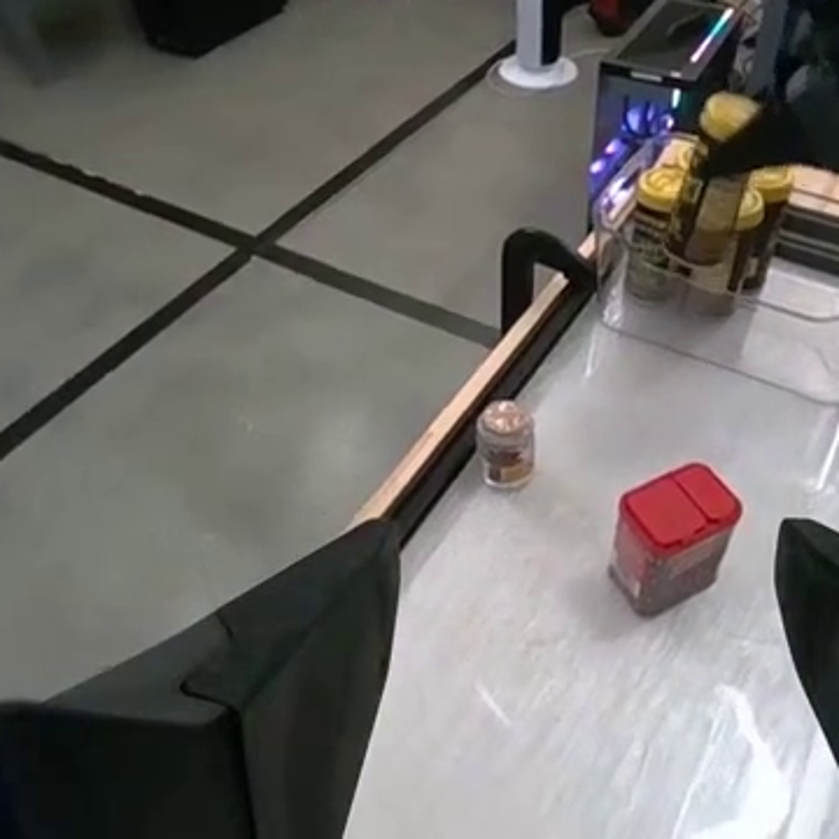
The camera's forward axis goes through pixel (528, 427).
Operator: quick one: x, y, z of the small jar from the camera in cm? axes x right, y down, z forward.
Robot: (-1.4, 1.3, 52.3)
